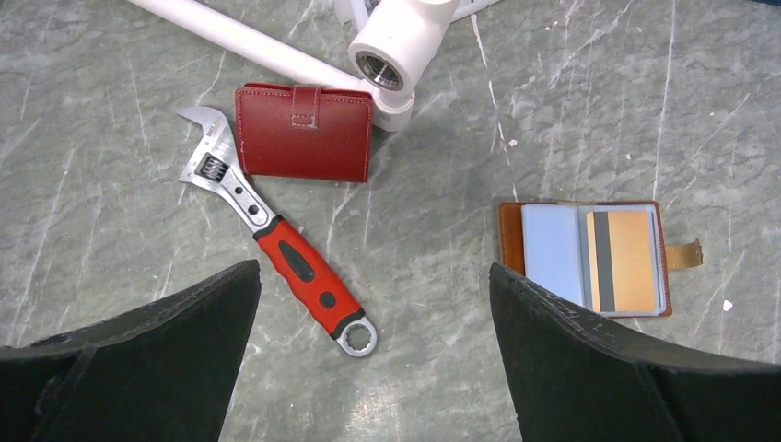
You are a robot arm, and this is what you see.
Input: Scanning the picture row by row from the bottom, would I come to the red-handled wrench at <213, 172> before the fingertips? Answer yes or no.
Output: No.
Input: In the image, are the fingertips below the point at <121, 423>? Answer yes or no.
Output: No.
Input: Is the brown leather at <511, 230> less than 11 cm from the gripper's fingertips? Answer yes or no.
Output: No.
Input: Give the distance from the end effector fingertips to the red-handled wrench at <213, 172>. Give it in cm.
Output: ~23.7 cm.
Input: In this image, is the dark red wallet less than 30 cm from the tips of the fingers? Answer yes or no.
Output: Yes.
